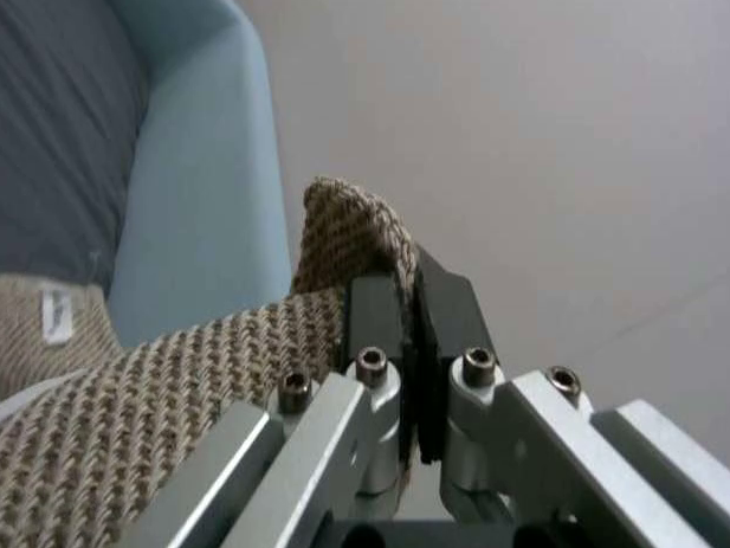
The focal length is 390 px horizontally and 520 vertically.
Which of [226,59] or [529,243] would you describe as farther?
[226,59]

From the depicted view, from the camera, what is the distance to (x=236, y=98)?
106.1 centimetres

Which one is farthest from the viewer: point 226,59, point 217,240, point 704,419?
point 226,59

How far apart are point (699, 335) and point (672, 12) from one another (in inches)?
22.99

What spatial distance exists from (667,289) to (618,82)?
38.9cm

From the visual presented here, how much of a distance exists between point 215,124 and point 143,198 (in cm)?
23.2

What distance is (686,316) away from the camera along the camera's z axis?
622 mm

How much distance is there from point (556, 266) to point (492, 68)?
471 millimetres

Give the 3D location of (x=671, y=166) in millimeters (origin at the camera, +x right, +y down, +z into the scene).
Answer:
(586, -154, 730)

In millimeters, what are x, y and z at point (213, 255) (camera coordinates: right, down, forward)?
(-313, -29, 792)

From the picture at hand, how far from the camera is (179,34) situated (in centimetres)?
120.1

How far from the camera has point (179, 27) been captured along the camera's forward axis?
118.8 cm

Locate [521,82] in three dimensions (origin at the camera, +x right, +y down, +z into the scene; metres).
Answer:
(0.382, -0.351, 0.937)

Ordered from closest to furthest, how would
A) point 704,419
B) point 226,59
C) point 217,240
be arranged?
point 704,419
point 217,240
point 226,59

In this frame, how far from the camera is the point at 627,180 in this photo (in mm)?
750

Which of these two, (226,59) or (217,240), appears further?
(226,59)

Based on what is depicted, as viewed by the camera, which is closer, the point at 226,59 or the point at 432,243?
the point at 432,243

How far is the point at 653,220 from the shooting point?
0.70 metres

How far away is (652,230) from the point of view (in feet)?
2.28

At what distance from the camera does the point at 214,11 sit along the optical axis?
1189 millimetres

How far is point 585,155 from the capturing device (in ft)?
2.63

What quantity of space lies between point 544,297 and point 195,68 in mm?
1121

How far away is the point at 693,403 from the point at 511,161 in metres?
0.47
